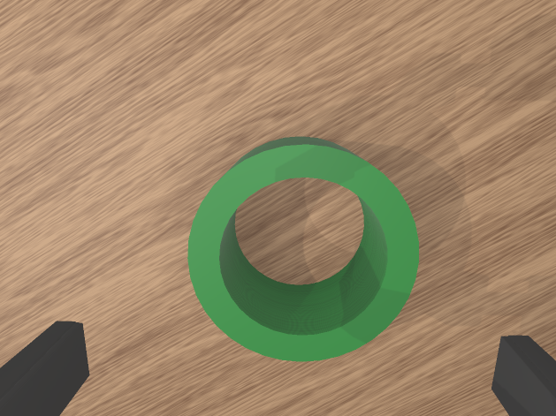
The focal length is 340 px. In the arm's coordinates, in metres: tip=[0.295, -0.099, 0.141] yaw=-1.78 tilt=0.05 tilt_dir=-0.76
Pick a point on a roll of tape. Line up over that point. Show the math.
Roll of tape: at (315, 306)
Going straight down, the gripper lands at: (287, 220)
Error right in the picture ≈ 0.016 m
Error up in the picture ≈ -0.040 m
Picture right, in the arm's axes = (cos(yaw), sin(yaw)) = (cos(-1.78), sin(-1.78)) = (-0.208, -0.978)
Picture up, in the arm's axes = (-sin(yaw), cos(yaw)) = (0.978, -0.208)
Move = error right · picture right + error up · picture up = 0.016 · (-0.208, -0.978) + (-0.040) · (0.978, -0.208) = (-0.042, -0.007) m
Goal = tip + move = (0.295, -0.099) + (-0.042, -0.007) = (0.253, -0.106) m
Distance to move = √((-0.042)² + (-0.007)²) = 0.043 m
Lined up before moving (within 0.02 m)? 0.043 ≥ 0.02, so no
